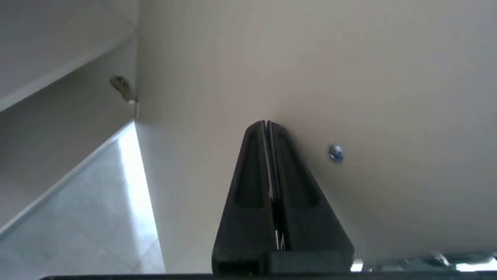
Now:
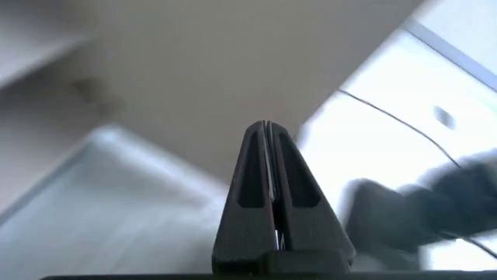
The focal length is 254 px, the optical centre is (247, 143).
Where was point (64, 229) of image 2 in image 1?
[90, 226]
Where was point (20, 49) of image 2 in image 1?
[75, 50]
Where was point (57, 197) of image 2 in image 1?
[82, 194]
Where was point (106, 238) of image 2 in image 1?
[130, 237]
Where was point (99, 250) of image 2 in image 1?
[123, 249]
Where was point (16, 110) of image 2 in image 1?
[49, 106]
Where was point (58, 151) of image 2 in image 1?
[88, 148]
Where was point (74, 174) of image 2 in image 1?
[98, 172]
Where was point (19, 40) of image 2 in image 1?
[74, 41]
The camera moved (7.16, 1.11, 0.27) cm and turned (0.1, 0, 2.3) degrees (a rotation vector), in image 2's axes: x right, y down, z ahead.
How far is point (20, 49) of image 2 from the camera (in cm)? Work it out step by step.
In image 1: (75, 50)
Lens distortion: small
Corrected for the turn = (75, 50) rotated by (-0.1, 0, -2.3) degrees = (72, 57)
Disparity in x = 72 - 20 = 52 px
Pixels from centre = 72 - 247 = -175 px
Depth = (focal length * move right - pixels from centre * move ahead) / disparity = (254 * 7.16 - (-175) * 0.27) / 52 = (1818.64 - (-47.25)) / 52 = 1865.89 / 52 = 35.9 cm
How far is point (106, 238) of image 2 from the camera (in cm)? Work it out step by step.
In image 1: (130, 237)
Lens distortion: small
Corrected for the turn = (130, 237) rotated by (-0.1, 0, -2.3) degrees = (134, 242)
Disparity in x = 134 - 106 = 28 px
Pixels from centre = 134 - 247 = -113 px
Depth = (focal length * move right - pixels from centre * move ahead) / disparity = (254 * 7.16 - (-113) * 0.27) / 28 = (1818.64 - (-30.51)) / 28 = 1849.15 / 28 = 66.0 cm
